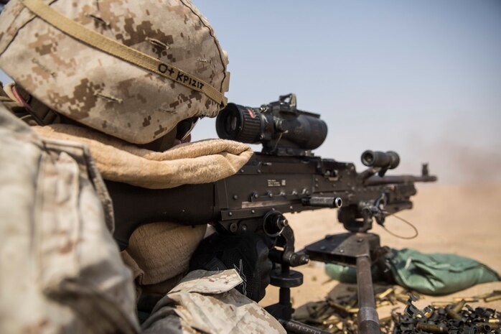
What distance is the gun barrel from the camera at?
132.2 centimeters from the camera.
